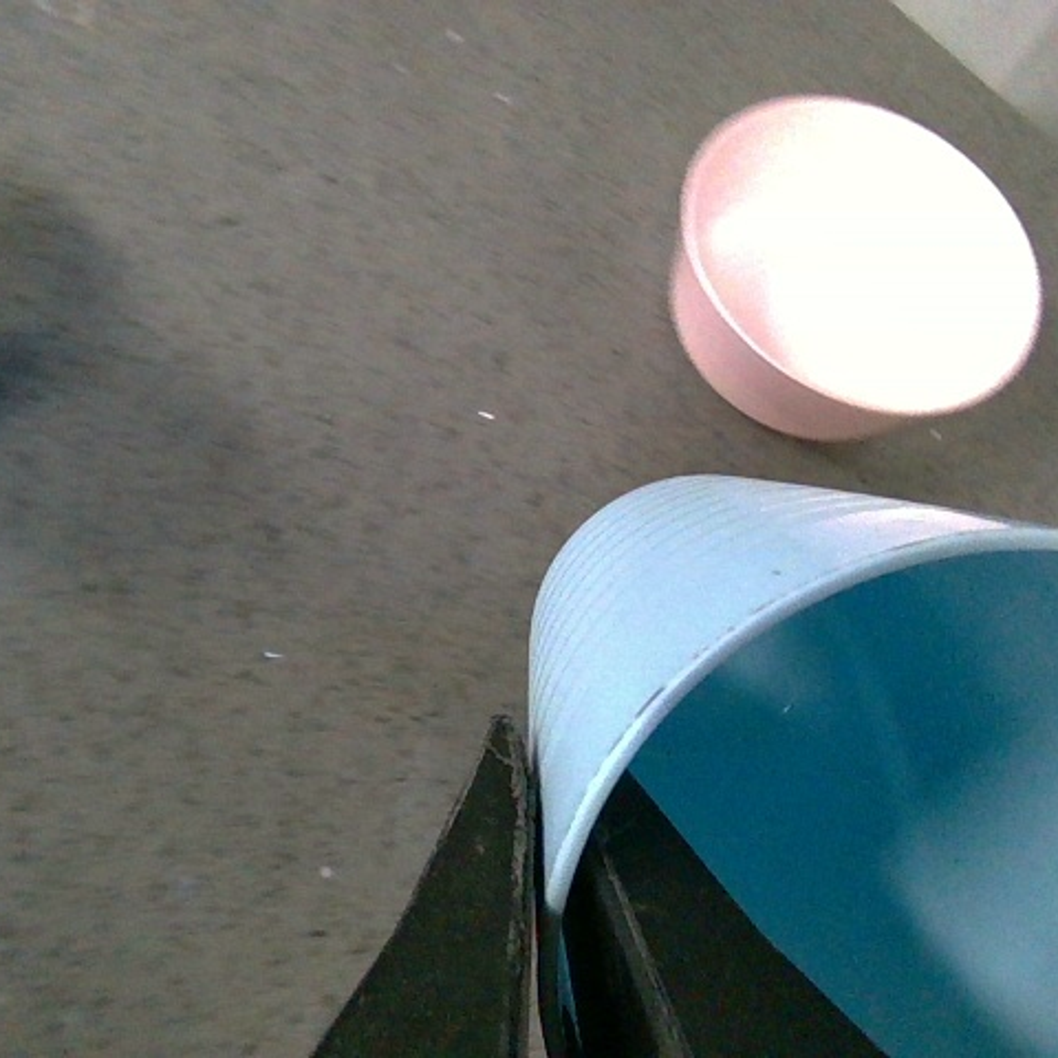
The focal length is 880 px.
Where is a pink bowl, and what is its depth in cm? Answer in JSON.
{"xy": [858, 296], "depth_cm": 33.1}
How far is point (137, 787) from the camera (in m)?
0.23
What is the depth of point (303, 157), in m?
0.31
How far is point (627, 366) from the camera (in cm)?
30.8
